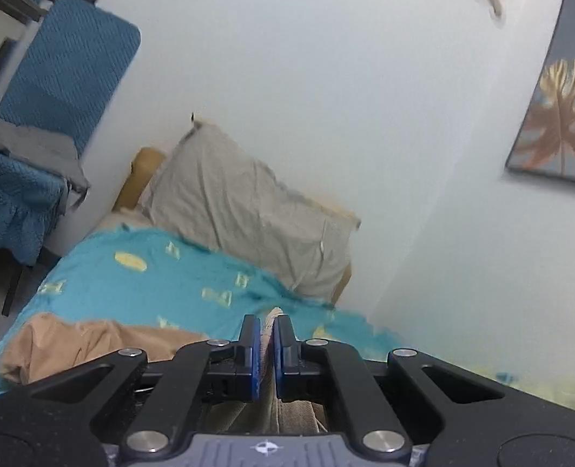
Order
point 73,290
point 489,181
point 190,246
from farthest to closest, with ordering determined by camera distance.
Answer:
point 489,181 > point 190,246 > point 73,290

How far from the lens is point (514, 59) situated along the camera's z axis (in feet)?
4.978

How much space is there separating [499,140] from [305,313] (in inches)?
41.35

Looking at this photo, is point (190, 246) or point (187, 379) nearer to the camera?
point (187, 379)

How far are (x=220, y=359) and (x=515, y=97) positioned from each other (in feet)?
5.769

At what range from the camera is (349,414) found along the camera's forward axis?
0.228 feet

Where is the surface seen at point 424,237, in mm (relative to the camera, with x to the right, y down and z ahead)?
(578, 17, 1631)

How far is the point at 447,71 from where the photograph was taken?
1533 millimetres

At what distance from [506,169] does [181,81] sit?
122.8cm

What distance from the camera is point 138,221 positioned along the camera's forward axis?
1032 millimetres

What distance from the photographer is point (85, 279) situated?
617mm

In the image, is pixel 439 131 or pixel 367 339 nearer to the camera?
pixel 367 339

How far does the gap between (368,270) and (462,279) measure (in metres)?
0.405

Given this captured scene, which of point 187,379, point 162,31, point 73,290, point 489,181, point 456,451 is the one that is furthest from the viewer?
point 489,181

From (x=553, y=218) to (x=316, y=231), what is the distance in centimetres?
79.3

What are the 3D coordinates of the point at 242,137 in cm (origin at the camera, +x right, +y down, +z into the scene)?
(-15.6, -33.5, 138.3)

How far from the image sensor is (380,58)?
144.8 cm

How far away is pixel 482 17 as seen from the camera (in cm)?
152.3

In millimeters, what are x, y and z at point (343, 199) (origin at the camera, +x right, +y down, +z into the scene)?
(215, -129, 1532)

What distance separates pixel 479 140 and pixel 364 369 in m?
1.730

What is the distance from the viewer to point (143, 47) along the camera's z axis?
1233 millimetres

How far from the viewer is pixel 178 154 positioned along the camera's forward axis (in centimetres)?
117.8
